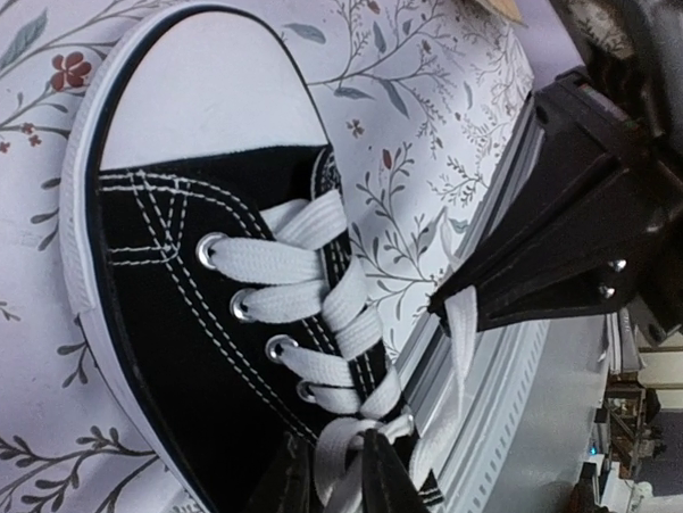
Question: what depth is pixel (657,208) at
(in m) Digits only.
Answer: 0.084

Question: what depth is pixel (247,22) at
(in m) Digits only.
Answer: 0.099

Question: what depth is pixel (389,451) at
(in m) Digits only.
Answer: 0.080

